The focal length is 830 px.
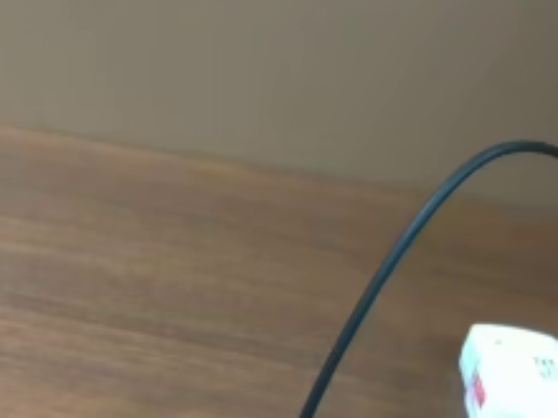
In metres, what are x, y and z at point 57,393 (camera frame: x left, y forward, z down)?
(0.101, 0.367, 0.084)

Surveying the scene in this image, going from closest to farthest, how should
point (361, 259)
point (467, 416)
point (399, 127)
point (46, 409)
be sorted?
point (46, 409) < point (467, 416) < point (361, 259) < point (399, 127)

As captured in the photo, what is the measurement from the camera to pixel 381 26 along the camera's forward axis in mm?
584

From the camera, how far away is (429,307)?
494 mm

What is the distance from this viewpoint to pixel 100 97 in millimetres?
607

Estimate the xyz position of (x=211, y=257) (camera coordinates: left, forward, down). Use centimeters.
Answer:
(4.2, 49.7, 2.9)

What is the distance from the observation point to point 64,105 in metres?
0.61

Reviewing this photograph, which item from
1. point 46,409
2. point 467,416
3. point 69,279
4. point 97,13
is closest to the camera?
point 46,409

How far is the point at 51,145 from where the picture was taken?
594 millimetres

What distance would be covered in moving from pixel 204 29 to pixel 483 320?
0.27m

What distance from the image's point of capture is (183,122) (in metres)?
0.62

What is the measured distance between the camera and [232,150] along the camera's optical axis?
0.63 meters

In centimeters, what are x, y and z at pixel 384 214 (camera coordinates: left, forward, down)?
(-7.1, 59.4, 0.3)

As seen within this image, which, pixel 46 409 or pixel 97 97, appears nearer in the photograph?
pixel 46 409

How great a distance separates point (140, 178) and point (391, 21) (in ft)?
0.68

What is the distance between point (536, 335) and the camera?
0.43m

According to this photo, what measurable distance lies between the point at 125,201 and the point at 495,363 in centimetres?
27.0

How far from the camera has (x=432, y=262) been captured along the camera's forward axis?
542 mm

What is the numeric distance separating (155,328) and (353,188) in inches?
9.46

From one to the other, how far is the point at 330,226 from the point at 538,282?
0.438 ft

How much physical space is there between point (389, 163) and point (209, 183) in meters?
0.14

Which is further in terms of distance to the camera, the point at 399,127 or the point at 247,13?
the point at 399,127

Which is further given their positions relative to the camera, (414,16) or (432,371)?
(414,16)
